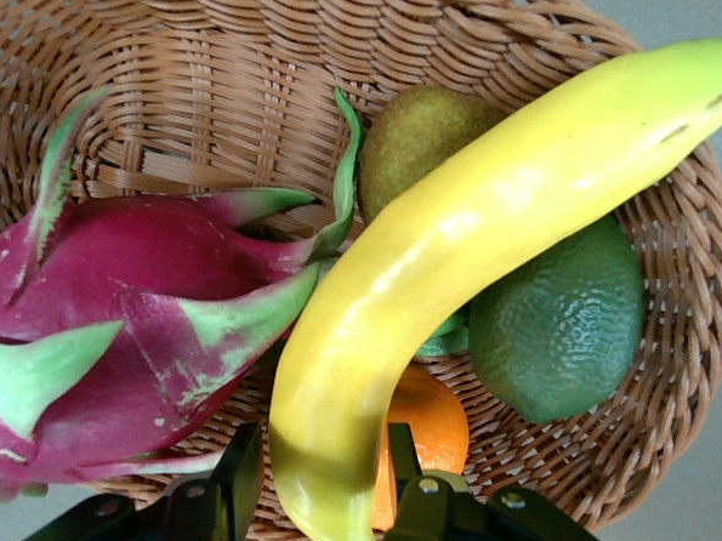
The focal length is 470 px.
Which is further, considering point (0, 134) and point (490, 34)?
point (0, 134)

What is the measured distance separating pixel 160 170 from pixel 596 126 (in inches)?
7.54

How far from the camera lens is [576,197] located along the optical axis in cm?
12.7

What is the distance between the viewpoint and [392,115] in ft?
0.56

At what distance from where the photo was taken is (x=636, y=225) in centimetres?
18.0

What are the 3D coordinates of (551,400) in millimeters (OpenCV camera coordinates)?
(68, 47, 167)

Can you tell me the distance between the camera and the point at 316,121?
21.8 centimetres

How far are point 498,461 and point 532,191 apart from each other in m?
0.15

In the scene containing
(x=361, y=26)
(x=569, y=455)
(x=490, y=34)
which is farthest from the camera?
(x=569, y=455)

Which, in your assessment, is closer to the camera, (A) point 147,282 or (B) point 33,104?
(A) point 147,282

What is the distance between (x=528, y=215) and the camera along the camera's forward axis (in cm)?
13.1

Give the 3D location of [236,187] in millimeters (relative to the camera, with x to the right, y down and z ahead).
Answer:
(-61, -40, 227)

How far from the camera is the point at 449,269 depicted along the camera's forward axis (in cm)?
13.8

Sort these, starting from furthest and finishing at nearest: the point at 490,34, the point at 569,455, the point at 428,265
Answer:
the point at 569,455 > the point at 490,34 > the point at 428,265

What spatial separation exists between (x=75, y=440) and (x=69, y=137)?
0.321ft

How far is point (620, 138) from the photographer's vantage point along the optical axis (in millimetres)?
120

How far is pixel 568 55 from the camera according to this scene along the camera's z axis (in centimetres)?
15.1

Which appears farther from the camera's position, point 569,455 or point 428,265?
point 569,455

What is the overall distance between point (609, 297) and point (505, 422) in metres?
0.10

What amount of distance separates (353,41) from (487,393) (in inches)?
6.93

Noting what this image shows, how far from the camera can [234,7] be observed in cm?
19.0

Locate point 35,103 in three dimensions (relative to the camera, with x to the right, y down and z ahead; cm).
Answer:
(-15.5, -8.0, 22.1)

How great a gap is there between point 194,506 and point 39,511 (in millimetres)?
260
